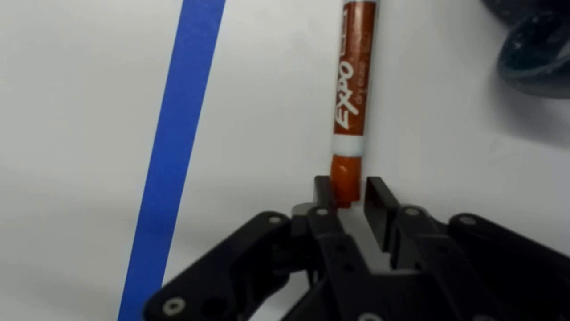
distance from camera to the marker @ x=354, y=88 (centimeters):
16
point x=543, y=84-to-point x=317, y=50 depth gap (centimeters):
5
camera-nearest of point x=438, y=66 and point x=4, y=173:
point x=438, y=66
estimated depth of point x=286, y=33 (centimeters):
18
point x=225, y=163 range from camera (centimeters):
19
